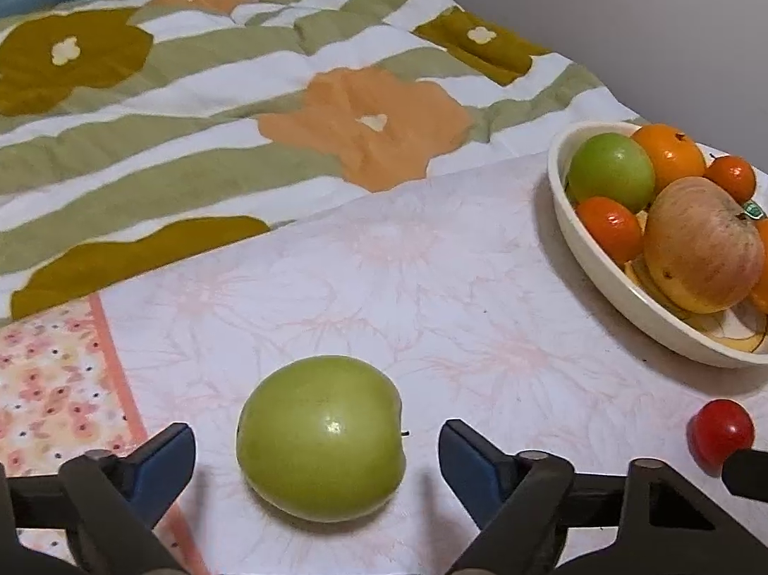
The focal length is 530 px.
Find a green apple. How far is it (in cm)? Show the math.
Pixel: (321, 438)
Endpoints: (234, 446), (402, 435)
Size in the image = sqrt((402 - 234)**2 + (446 - 435)**2) = 168 px
Actual size ~ 5.2 cm
Depth = focal length * actual size / size in the image = 530 * 5.2 / 168 = 16.4 cm
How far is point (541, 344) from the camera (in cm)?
23.2
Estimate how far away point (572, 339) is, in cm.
23.5
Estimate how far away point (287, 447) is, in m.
0.149
